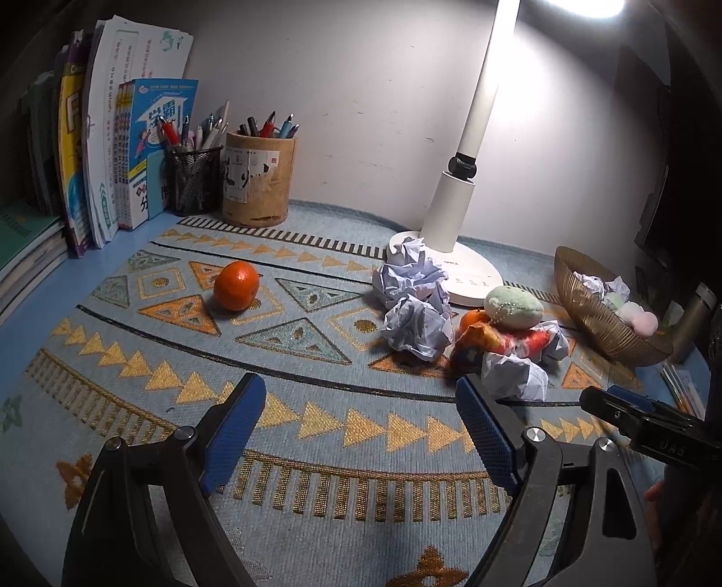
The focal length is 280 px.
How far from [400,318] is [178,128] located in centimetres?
42.1

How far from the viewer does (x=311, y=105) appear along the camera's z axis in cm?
32.0

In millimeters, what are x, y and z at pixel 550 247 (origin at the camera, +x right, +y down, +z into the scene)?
(354, -99, 414)

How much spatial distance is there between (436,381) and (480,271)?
0.195 m

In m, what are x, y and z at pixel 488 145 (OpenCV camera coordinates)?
(0.195, -0.233, 0.333)

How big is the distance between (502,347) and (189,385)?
0.215 m

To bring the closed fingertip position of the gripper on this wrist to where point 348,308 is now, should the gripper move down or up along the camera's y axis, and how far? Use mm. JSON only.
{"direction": "up", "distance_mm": 28}

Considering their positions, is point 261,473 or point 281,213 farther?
point 281,213

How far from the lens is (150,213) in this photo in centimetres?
31.1

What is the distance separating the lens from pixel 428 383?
0.644 ft

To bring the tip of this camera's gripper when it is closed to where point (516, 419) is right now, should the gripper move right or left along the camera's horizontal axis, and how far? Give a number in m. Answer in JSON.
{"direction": "right", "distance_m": 0.054}

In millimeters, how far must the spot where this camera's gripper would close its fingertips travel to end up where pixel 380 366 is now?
74

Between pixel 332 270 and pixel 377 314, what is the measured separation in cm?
7.7

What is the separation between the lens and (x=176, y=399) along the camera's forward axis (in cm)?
14.0

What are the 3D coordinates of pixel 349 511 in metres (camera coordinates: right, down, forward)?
(-0.004, 0.109, 0.114)

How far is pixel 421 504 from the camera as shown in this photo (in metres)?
0.122

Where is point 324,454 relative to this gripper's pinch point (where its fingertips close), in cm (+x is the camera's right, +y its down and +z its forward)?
(-1.9, 5.2, 0.9)

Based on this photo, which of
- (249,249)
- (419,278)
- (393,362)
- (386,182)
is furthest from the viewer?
(386,182)

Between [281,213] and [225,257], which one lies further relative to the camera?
[281,213]

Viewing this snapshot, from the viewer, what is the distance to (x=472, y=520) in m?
0.113

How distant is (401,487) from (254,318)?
6.50 inches

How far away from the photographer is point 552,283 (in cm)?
40.5

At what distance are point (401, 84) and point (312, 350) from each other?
363 mm

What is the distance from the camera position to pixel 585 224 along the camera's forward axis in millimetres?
376

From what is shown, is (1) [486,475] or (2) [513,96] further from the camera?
(2) [513,96]

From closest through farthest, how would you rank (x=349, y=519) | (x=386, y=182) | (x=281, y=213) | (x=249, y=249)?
1. (x=349, y=519)
2. (x=249, y=249)
3. (x=281, y=213)
4. (x=386, y=182)

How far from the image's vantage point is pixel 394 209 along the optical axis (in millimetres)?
408
